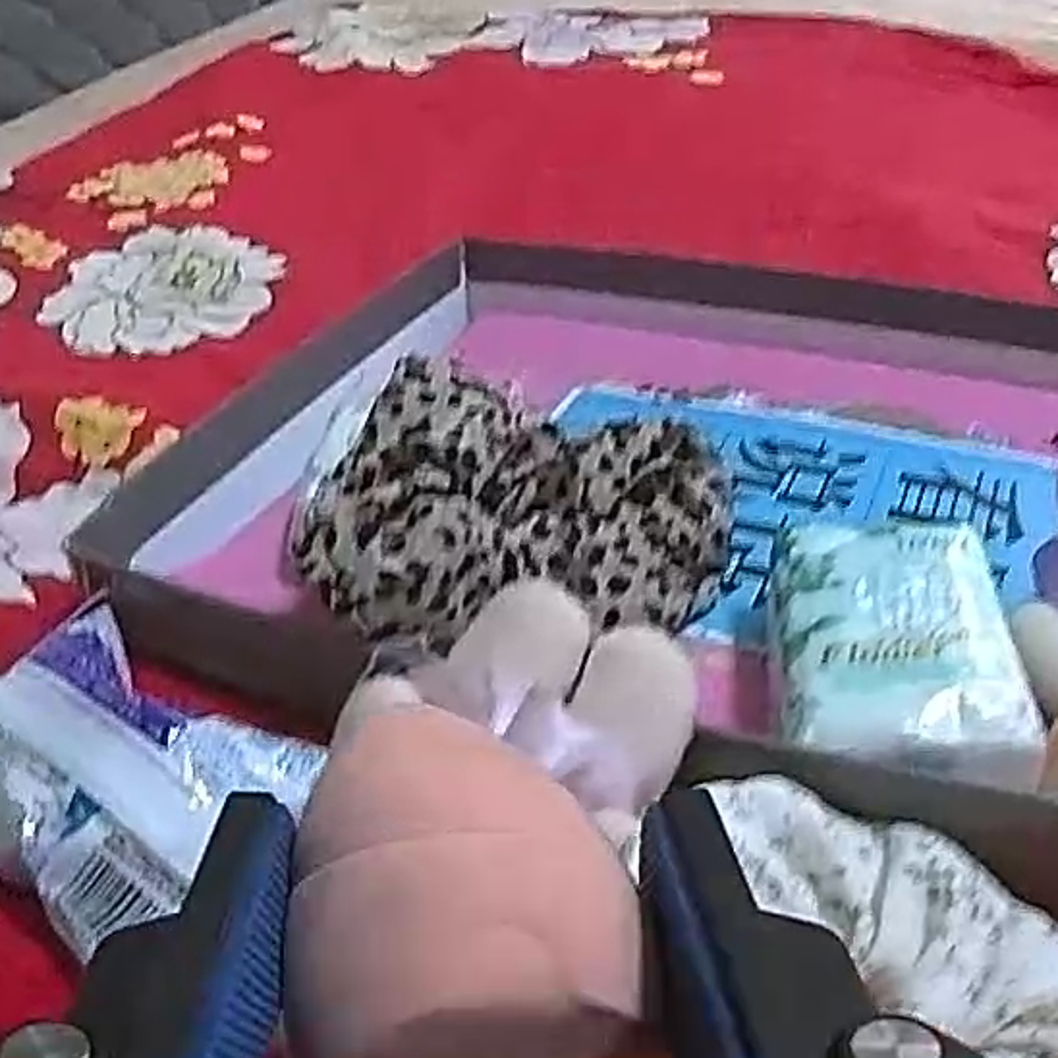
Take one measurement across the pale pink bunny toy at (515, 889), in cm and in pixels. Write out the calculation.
Actual size ~ 3.3 cm
Edges: (296, 880), (636, 895)
Apparent size = sqrt((636 - 296)**2 + (895 - 880)**2) = 340 px
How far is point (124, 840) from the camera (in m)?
0.229
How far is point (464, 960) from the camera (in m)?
0.100
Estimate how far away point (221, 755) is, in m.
0.239
